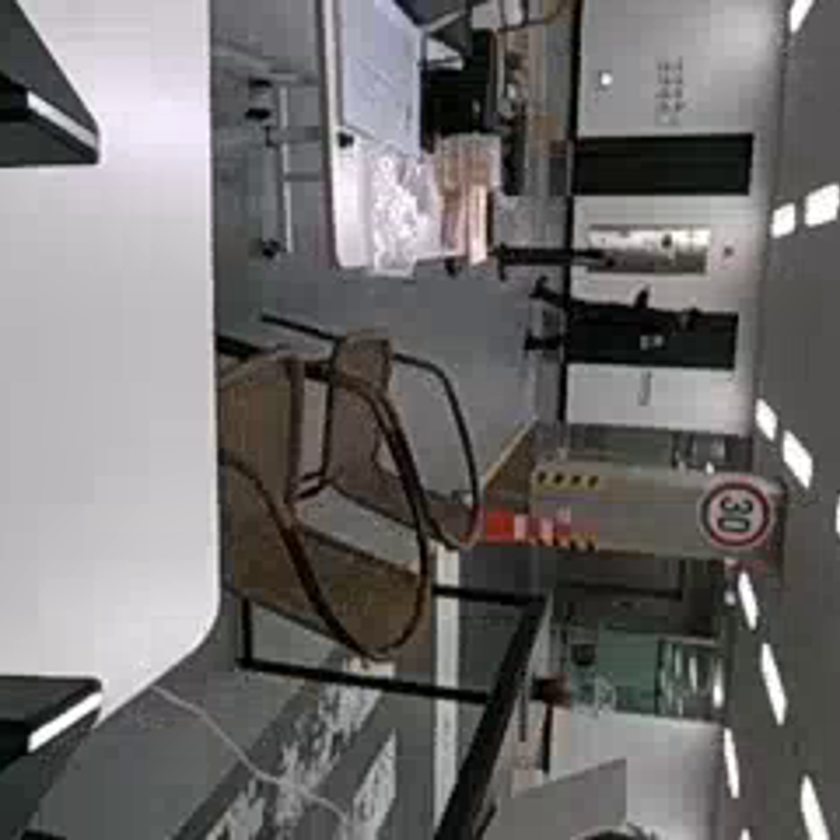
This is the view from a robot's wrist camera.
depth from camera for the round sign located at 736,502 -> It's about 4.70 m away.
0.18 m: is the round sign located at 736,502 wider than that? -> Yes
